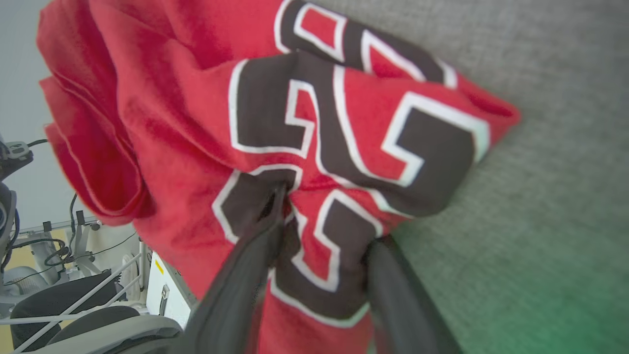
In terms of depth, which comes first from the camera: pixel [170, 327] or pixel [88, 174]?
Pixel [88, 174].
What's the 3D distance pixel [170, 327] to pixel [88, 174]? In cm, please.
~25.6 cm.
